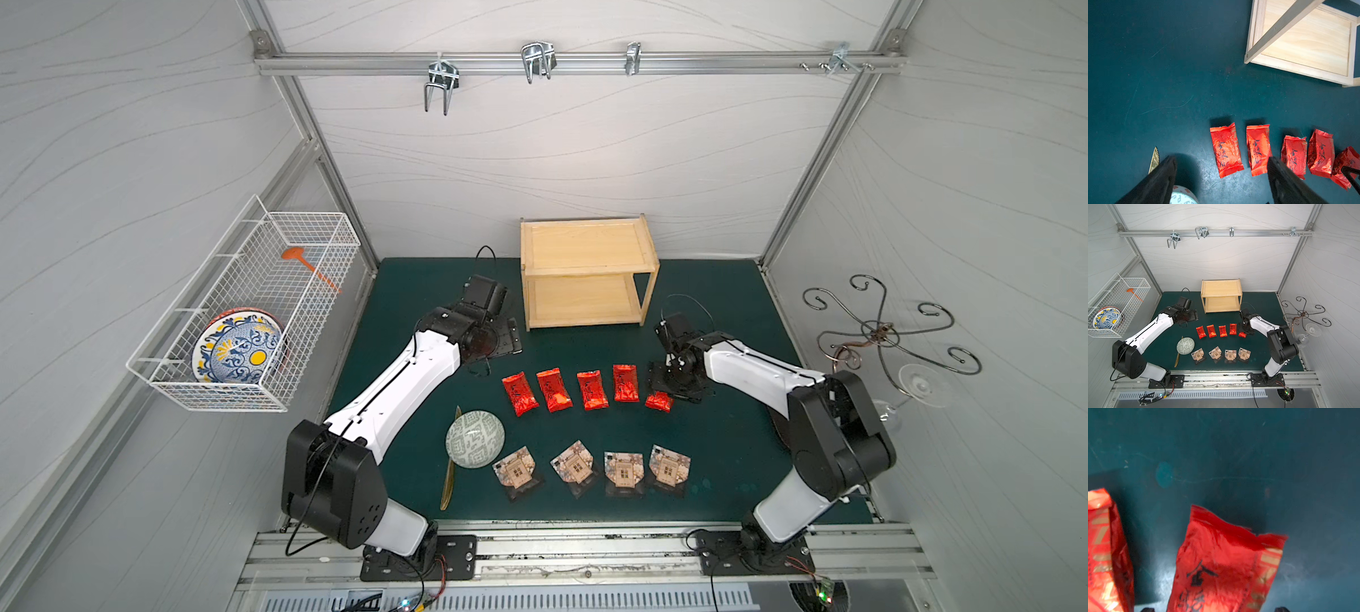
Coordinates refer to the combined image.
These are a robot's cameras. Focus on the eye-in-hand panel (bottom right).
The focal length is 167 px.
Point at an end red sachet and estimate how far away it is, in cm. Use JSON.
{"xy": [1222, 585], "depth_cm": 8.4}
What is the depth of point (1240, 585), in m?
0.08
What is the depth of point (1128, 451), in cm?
10.6
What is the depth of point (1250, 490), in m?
0.10
